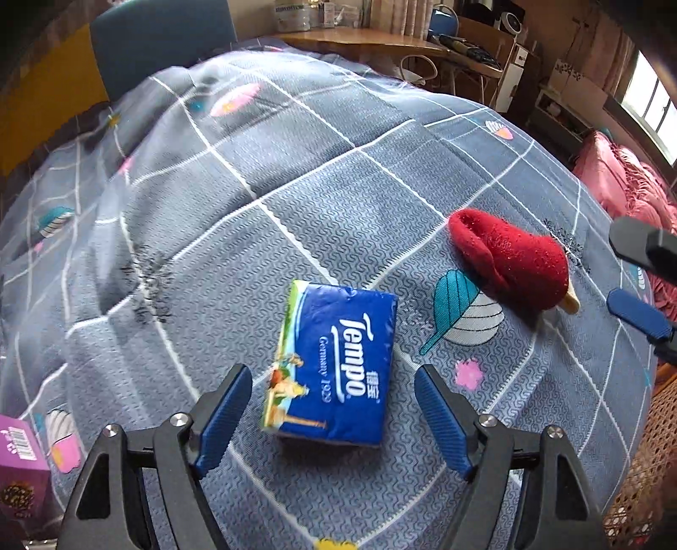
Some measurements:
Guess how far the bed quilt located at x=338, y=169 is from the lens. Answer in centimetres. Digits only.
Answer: 19.7
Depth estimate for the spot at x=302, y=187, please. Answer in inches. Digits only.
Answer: 7.4
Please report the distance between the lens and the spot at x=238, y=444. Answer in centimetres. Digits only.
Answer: 11.5
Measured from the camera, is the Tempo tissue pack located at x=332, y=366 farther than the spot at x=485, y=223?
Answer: No.
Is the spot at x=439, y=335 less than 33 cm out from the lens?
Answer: Yes.
